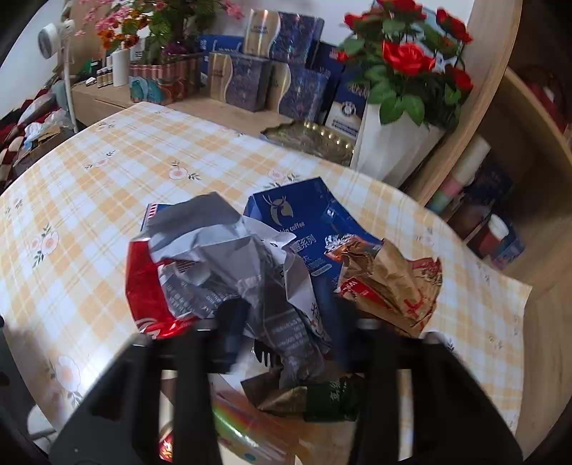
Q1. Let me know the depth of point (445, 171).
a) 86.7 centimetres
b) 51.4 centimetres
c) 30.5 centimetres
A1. c

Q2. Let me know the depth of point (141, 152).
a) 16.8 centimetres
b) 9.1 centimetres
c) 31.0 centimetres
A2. c

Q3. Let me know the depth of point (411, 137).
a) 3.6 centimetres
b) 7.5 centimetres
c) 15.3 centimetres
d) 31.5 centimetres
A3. d

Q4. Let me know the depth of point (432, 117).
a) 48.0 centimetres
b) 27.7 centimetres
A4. b

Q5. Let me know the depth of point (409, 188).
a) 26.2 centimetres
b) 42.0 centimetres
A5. b

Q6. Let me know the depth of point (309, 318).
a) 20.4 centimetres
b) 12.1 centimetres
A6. b

